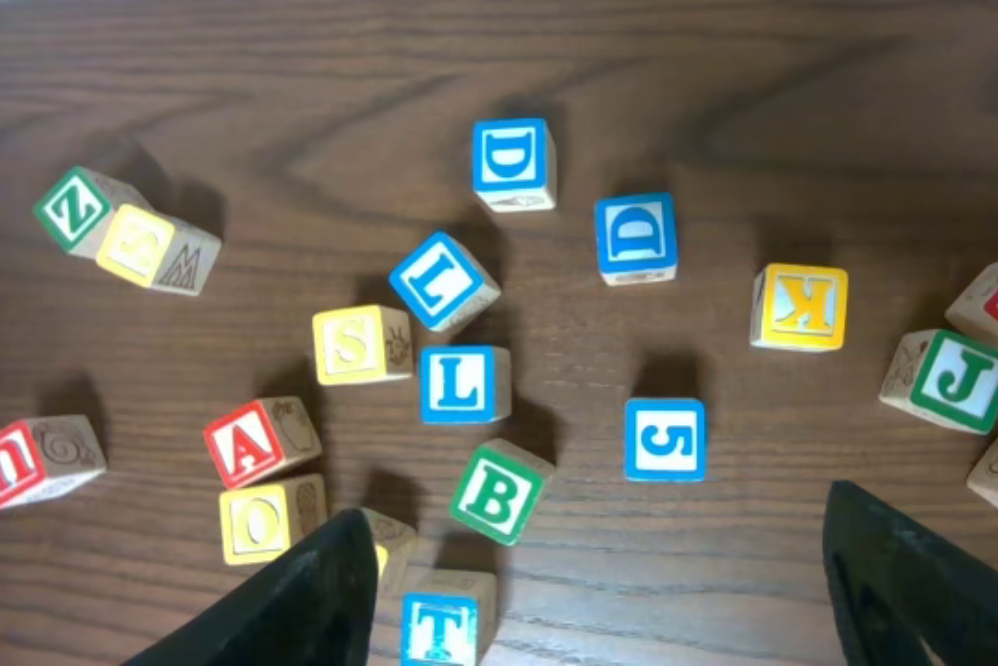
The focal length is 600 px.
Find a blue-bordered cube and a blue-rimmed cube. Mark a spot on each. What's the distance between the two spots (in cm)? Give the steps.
Blue-bordered cube: at (632, 219), depth ≈ 23.5 cm
Blue-rimmed cube: at (514, 156), depth ≈ 24.4 cm
Offset in the image plane ≈ 5.4 cm
Depth offset = 24.4 - 23.5 = 0.9 cm
Distance = √(offset in the image plane² + depth offset²) = √(5.4² + 0.9²) = 5.5 cm
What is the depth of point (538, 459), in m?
0.255
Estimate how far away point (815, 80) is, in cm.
26.1
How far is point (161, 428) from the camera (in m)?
0.286
